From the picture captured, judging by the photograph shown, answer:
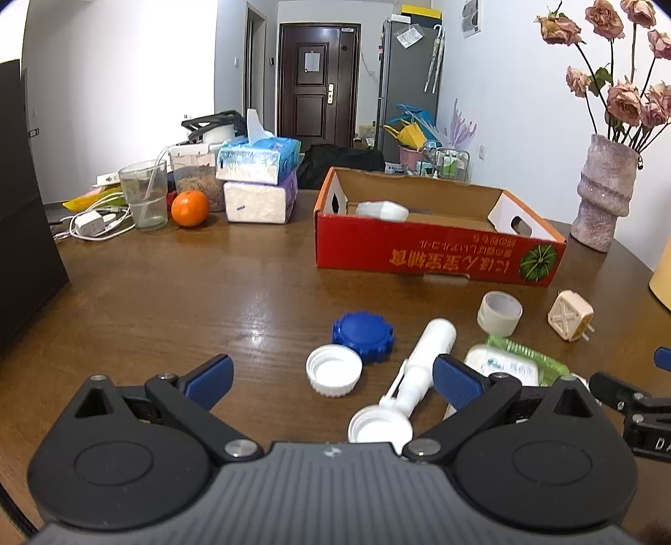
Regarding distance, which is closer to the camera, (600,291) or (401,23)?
(600,291)

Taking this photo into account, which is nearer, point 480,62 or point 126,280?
point 126,280

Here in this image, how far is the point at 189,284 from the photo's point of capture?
335mm

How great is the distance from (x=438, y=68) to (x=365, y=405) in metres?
3.107

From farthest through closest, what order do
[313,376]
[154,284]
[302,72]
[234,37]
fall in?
[302,72] → [234,37] → [154,284] → [313,376]

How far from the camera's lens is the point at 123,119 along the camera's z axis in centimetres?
222.6

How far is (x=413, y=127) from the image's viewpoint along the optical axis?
2372 mm

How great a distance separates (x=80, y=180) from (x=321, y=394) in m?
3.871

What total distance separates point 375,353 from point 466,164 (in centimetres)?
201.4

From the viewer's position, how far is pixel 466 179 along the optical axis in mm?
1944

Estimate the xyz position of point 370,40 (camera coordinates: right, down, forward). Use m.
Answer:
(0.525, -3.391, 3.484)

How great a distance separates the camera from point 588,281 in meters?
0.387

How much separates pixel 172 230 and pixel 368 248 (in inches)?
12.65

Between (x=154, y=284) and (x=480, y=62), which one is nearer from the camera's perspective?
(x=154, y=284)

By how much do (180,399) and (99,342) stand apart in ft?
0.830

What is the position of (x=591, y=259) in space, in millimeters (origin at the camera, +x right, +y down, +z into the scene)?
(505, -39, 459)

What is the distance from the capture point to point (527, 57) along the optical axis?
0.998 meters

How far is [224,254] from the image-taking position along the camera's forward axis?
15.49 inches

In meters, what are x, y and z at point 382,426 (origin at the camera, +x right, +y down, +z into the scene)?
(0.031, 0.095, 0.184)

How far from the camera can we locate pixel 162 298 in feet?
1.016

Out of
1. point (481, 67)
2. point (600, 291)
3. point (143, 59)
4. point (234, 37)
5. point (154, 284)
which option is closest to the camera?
point (154, 284)

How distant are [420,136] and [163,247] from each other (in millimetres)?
2446

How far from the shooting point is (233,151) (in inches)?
16.63
